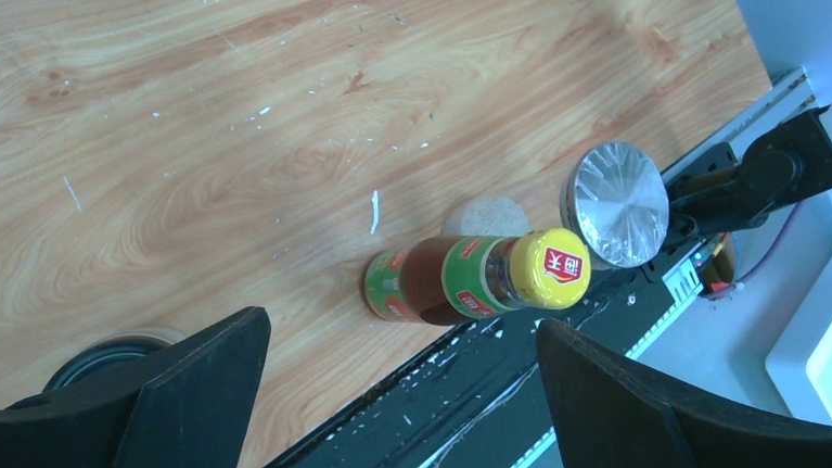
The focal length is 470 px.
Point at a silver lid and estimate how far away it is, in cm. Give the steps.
Position in the image: (618, 194)
Edge pixels: (597, 147), (643, 263)
Size in pixels = √((643 - 597)² + (263 - 147)²) = 125 px
Actual size ≈ 6.7 cm
Depth = focal length × actual size / size in pixels = 470 × 6.7 / 125 = 25.2 cm
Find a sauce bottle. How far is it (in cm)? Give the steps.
Position in the image: (459, 279)
Edge pixels: (471, 236), (482, 317)
Size in pixels = √((482 - 471)² + (317 - 236)²) = 82 px
Actual size ≈ 4.0 cm
Depth = focal length × actual size / size in pixels = 470 × 4.0 / 82 = 22.9 cm
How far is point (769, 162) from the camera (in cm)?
37.2
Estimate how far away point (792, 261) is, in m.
0.570
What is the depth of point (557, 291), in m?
0.182
